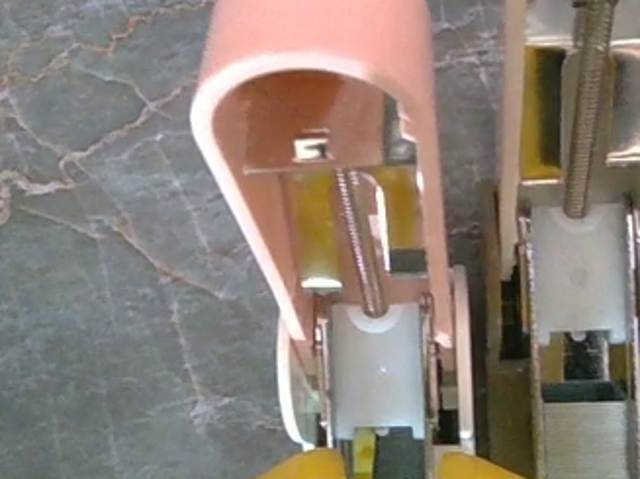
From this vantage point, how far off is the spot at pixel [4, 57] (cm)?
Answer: 14.5
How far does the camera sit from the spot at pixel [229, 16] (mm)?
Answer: 70
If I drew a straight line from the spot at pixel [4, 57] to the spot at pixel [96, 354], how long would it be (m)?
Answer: 0.057
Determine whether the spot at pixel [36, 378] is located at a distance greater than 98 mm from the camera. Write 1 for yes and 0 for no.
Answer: 1
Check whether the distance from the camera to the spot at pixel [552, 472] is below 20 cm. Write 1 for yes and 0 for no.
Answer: 1
